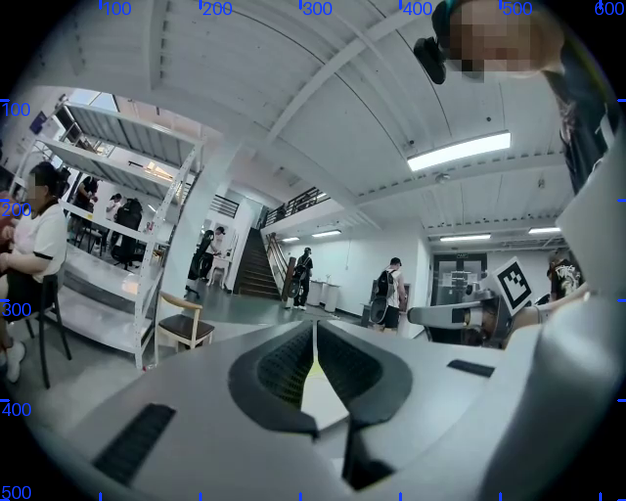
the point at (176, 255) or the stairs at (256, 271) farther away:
The stairs at (256, 271)
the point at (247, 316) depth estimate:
1.92 metres
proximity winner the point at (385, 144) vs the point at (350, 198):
The point at (385, 144)
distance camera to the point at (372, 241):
3.74 metres
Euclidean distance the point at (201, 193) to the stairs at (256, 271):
2.95 metres
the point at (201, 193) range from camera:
1.31 metres
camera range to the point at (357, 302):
3.54 metres
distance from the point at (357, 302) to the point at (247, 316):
2.66 metres
